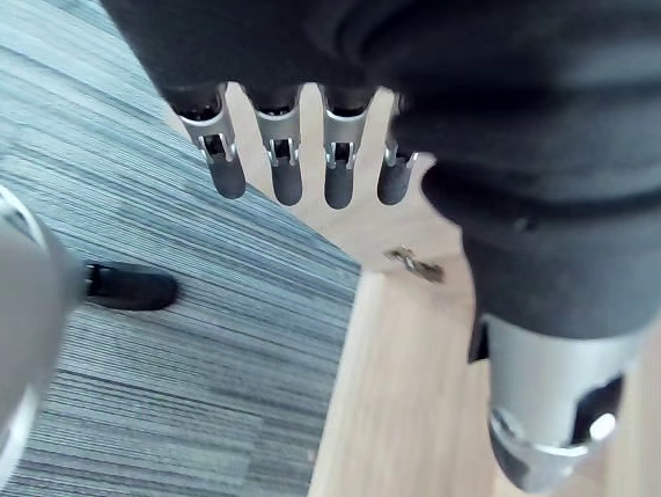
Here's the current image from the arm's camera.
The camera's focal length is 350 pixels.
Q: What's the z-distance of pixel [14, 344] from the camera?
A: Looks like 16.7 cm.
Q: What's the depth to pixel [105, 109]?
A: I'd say 56.3 cm.
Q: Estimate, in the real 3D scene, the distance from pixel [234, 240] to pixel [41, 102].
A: Straight line: 34.2 cm.
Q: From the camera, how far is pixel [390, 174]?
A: That's 14.4 cm.
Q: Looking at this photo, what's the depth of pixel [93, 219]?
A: Estimated at 52.5 cm.
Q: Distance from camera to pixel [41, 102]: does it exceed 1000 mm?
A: No
